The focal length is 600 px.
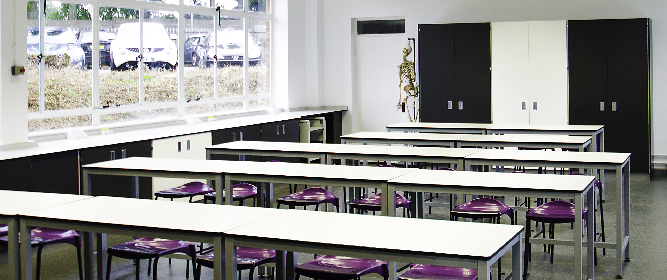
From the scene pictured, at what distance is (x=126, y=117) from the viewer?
7.17m

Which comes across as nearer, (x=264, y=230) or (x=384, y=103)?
(x=264, y=230)

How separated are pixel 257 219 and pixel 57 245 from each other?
128 inches

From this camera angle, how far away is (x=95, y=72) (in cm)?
667

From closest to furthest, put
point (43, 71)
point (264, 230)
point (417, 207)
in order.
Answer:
point (264, 230), point (417, 207), point (43, 71)

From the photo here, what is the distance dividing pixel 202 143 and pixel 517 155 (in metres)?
3.67

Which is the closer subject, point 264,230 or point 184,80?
point 264,230

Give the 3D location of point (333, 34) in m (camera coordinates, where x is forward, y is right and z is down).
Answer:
(10.34, 0.00, -1.83)

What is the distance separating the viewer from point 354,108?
10.5 metres

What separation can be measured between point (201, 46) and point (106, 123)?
200 centimetres

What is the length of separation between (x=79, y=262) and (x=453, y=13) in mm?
7415

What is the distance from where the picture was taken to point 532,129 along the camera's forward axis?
6.84 m

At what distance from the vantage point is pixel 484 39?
910 cm

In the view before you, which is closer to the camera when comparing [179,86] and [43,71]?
[43,71]

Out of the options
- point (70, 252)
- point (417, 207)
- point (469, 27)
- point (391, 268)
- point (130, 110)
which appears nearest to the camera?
point (391, 268)

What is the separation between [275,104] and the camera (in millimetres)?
10031

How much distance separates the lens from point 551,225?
4992 millimetres

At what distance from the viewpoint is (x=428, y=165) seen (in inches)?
371

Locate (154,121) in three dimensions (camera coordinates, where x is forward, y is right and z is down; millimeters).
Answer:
(7461, -2241, -232)

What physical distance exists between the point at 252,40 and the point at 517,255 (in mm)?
7585

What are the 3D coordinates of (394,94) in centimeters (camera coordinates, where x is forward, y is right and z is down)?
(1025, 104, -78)

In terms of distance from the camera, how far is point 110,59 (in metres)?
6.87

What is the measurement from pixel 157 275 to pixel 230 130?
10.2 ft
